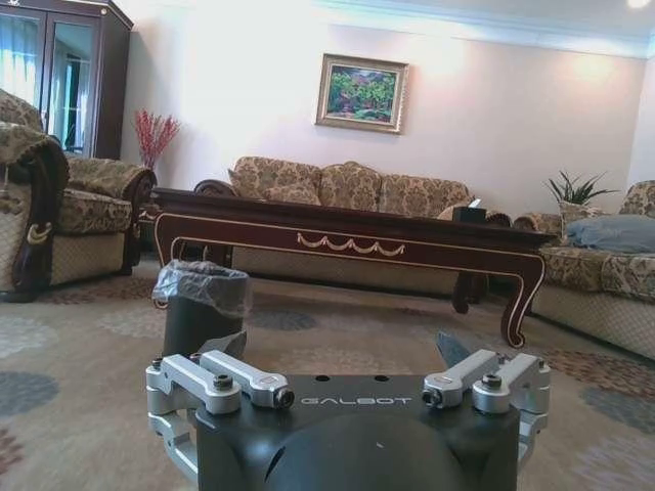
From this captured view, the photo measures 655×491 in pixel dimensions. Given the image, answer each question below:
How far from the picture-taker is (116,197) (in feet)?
7.16

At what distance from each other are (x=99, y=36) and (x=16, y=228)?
2520mm

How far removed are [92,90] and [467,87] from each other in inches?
128.82

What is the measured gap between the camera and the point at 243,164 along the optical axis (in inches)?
135.83

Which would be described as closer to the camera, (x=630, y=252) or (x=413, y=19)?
(x=630, y=252)

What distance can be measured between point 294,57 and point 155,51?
129.0 centimetres

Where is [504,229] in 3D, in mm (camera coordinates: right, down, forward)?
(722, -75, 1592)

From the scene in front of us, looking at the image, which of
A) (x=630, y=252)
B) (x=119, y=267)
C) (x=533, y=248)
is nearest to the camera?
(x=533, y=248)

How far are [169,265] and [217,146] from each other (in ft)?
9.36

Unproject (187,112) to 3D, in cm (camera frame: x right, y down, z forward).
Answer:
(-125.6, -127.1, 371.8)

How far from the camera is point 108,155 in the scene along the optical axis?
353.9 centimetres

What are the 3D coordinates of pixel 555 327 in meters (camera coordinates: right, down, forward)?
(1.325, 0.454, 2.271)

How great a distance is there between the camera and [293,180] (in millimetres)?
3415

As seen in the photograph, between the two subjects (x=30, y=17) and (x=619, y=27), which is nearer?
(x=30, y=17)

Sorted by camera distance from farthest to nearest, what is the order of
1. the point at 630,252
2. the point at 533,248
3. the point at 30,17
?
1. the point at 30,17
2. the point at 630,252
3. the point at 533,248

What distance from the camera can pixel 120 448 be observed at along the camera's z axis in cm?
69.7

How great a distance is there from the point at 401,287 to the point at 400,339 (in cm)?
121.6

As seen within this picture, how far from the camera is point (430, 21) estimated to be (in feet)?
12.04

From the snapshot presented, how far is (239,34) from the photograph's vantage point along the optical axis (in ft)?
12.04

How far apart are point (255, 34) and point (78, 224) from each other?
2715 millimetres

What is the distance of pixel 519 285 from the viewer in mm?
1713

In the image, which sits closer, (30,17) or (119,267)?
(119,267)

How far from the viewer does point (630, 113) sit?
3.71m
